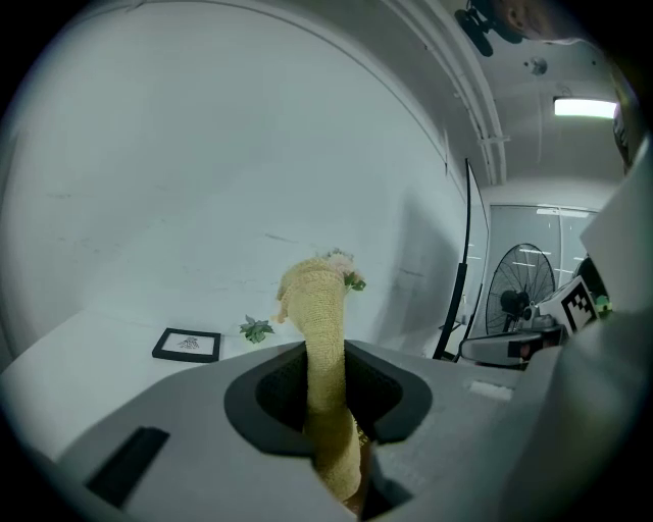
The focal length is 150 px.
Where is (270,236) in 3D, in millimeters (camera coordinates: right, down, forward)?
(-155, -72, 417)

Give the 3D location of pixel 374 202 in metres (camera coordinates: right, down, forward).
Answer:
(0.213, -0.257, 0.625)

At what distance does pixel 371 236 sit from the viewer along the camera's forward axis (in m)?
0.633

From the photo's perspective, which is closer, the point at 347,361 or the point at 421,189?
the point at 347,361

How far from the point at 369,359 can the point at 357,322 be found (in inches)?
24.99

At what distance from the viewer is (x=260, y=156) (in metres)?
0.369

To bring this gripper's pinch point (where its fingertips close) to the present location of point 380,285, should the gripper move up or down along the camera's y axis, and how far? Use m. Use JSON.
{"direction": "down", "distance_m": 0.064}

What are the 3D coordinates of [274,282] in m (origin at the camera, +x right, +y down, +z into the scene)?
(-0.149, 0.063, 0.438)

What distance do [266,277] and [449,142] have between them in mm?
2284

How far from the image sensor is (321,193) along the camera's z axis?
0.486 m

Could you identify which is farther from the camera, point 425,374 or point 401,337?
point 401,337

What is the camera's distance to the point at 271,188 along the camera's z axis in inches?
15.78

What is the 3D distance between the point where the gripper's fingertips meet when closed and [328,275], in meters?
0.044

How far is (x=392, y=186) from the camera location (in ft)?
2.237

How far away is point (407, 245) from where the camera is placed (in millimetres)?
801

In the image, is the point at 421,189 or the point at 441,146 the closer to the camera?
the point at 421,189

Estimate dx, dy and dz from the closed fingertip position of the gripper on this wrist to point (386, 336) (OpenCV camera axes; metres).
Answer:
(0.342, 0.385, 0.695)

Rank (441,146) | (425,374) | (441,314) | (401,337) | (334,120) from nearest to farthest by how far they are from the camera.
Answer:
(425,374) → (334,120) → (401,337) → (441,146) → (441,314)

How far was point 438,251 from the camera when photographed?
3.547ft

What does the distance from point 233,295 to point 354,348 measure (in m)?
0.400

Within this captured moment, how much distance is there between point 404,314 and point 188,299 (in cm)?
105.4

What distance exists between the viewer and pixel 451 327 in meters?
0.532

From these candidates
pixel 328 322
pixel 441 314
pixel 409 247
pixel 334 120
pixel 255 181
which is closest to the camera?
pixel 328 322

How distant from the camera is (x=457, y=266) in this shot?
1.536 metres

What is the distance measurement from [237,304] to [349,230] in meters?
0.447

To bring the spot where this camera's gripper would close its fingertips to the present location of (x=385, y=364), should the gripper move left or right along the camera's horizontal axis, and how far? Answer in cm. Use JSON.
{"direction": "right", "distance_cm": 2.1}

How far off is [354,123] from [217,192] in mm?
608
